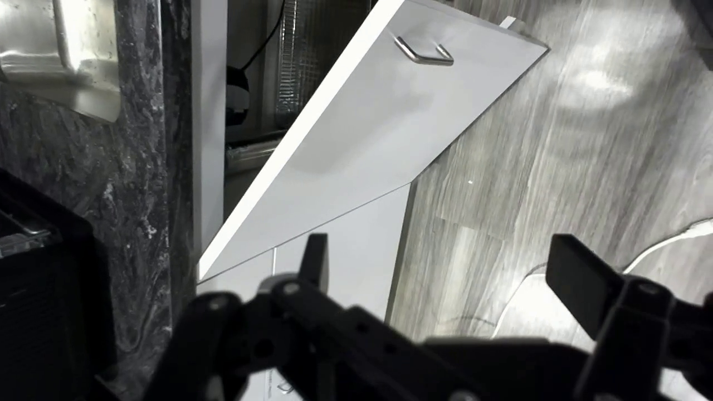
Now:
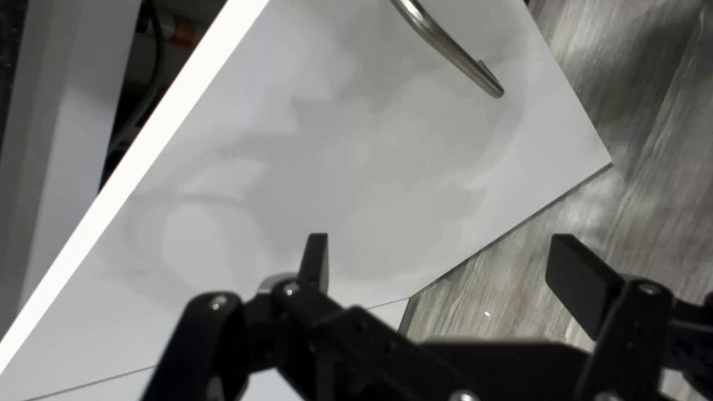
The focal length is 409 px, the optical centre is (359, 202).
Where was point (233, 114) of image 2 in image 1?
[336, 106]
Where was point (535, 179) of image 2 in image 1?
[488, 80]
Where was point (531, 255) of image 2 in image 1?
[497, 131]
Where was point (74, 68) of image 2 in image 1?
[207, 83]
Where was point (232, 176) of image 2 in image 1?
[330, 131]
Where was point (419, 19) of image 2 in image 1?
[412, 56]
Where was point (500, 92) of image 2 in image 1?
[451, 62]
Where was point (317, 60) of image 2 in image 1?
[369, 75]
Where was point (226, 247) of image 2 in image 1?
[320, 166]
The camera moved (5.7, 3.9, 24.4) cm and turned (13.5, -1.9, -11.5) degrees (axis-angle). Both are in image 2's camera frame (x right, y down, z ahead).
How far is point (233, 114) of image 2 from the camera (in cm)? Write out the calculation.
In image 1: (336, 106)
Lens distortion: small
Corrected for the turn = (336, 106) rotated by (-13.5, 1.9, 11.5) degrees = (360, 202)
Disparity in x = 360 - 233 = 127 px
Pixels from centre = 360 - 359 = 1 px
Depth = (focal length * move right - pixels from centre * move ahead) / disparity = (409 * 5.7 - 1 * 24.4) / 127 = (2331.3 - 24.4) / 127 = 2306.9 / 127 = 18.2 cm
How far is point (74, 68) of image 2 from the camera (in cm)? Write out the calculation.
In image 1: (207, 83)
Lens distortion: small
Corrected for the turn = (207, 83) rotated by (-13.5, 1.9, 11.5) degrees = (245, 158)
Disparity in x = 245 - 74 = 171 px
Pixels from centre = 245 - 359 = -114 px
Depth = (focal length * move right - pixels from centre * move ahead) / disparity = (409 * 5.7 - (-114) * 24.4) / 171 = (2331.3 - (-2781.6)) / 171 = 5112.9 / 171 = 29.9 cm
